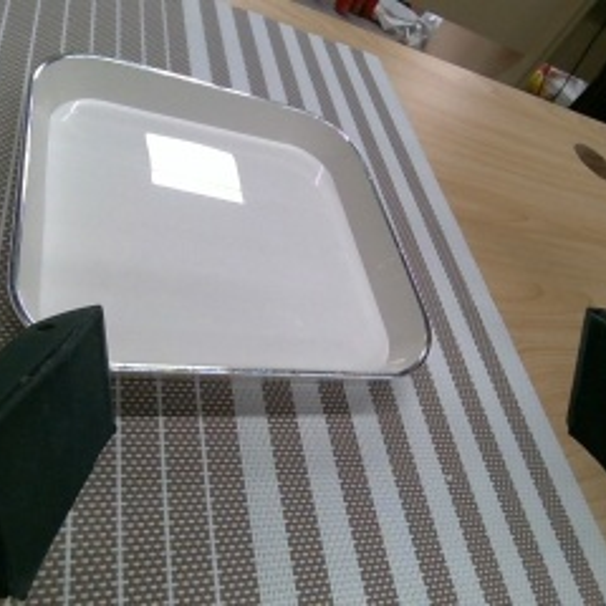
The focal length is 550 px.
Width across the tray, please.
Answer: roughly 14.9 centimetres
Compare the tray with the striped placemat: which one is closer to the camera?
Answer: the striped placemat
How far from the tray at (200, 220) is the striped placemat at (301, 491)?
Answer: roughly 11.3 centimetres
